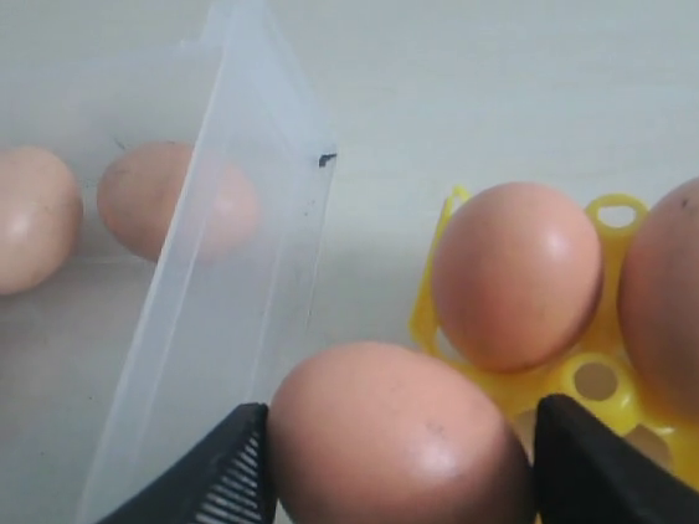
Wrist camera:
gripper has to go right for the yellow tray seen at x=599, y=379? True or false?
true
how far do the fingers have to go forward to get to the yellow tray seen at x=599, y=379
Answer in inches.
0.8 in
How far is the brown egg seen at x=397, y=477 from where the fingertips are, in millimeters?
24 mm
